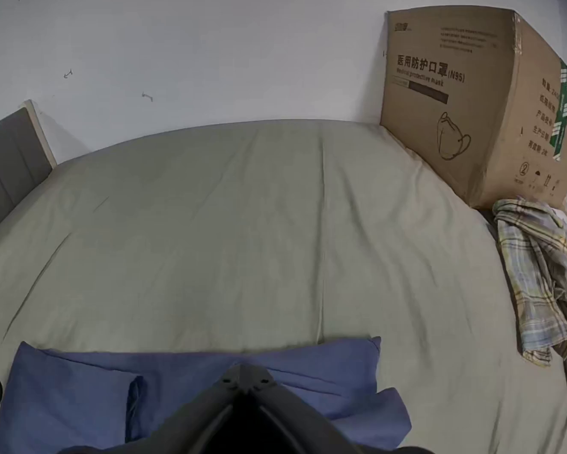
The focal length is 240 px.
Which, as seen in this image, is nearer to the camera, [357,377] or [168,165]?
[357,377]

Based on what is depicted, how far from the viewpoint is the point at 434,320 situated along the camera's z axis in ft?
0.845

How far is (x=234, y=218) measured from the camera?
0.397m

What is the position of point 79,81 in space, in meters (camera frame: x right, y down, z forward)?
(-0.774, -0.646, 0.640)

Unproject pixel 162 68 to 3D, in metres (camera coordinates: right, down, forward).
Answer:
(-0.412, -0.610, 0.713)

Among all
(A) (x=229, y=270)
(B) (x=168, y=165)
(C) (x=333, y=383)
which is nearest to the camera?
(C) (x=333, y=383)

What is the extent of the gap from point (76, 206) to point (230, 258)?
470mm

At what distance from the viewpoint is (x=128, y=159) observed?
656mm

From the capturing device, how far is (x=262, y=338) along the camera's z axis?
238 millimetres

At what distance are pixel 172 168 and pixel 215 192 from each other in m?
0.191

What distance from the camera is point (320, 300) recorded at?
27.8 cm

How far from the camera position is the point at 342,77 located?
0.821 meters

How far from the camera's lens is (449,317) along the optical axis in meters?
0.261

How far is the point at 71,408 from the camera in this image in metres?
0.136

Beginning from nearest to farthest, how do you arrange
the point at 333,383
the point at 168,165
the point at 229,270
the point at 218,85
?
the point at 333,383, the point at 229,270, the point at 168,165, the point at 218,85

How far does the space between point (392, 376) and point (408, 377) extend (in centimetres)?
2.0

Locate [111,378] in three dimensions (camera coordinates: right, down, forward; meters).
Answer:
(-0.178, 0.155, 0.175)

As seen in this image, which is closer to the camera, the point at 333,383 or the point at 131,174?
the point at 333,383

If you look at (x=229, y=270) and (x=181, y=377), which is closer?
(x=181, y=377)

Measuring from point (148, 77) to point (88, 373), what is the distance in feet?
3.165

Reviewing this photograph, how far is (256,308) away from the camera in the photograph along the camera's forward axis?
0.267m

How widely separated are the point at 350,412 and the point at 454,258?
12.18 inches

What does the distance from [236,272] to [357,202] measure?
261 mm
